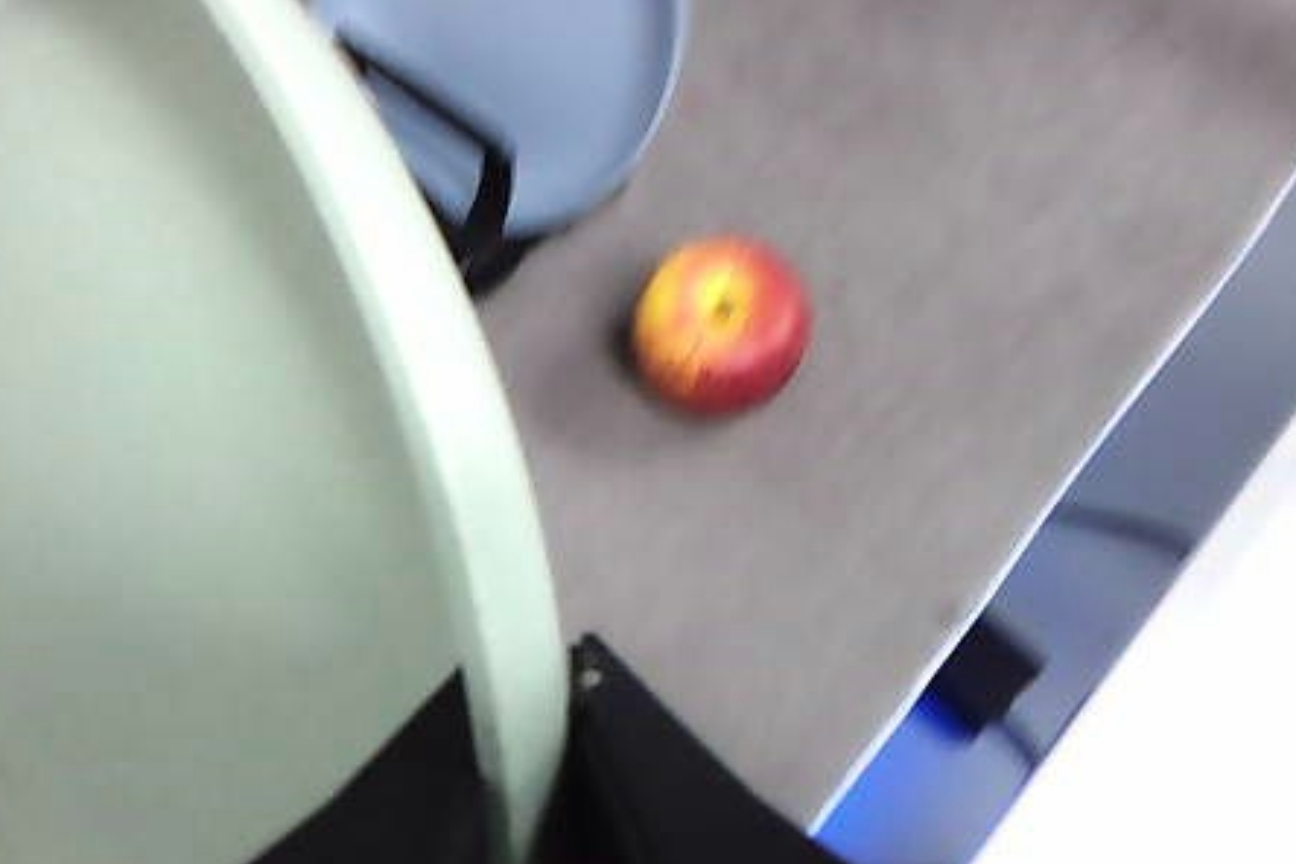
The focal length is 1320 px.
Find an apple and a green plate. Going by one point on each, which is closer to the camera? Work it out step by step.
Apple: pixel (725, 310), depth ~ 52.1 cm
Green plate: pixel (132, 497), depth ~ 18.2 cm
Compare the depths: 18.2 < 52.1
Closer to the camera: green plate
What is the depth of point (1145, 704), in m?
0.518
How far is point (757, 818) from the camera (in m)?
0.092
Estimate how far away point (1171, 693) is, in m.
0.521
